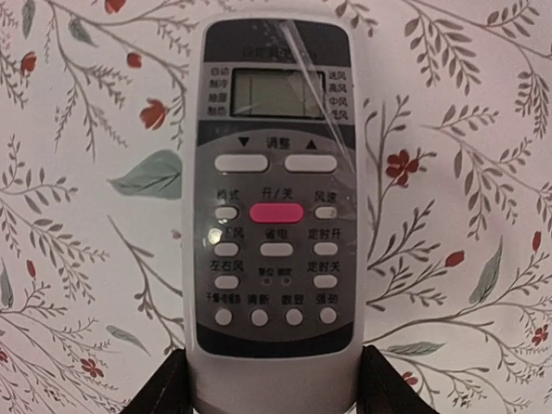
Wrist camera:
Tell me the distance from the camera to pixel (378, 30). (Unit: cm) Return JSON. -> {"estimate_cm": 10.3}
distance from camera to pixel (221, 170) (cm)? Return JSON. -> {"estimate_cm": 8.5}
what depth is pixel (225, 111) at
(Unit: cm) Return JSON. -> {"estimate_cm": 8.6}
What depth does the camera see pixel (147, 196) at (cm)? Return JSON. -> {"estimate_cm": 11.8}
Any idea how far pixel (221, 170) is from pixel (147, 196) (cm)? Return JSON. -> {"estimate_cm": 4.9}
please estimate depth for pixel (243, 252)
(Unit: cm) Return JSON. -> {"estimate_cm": 8.4}
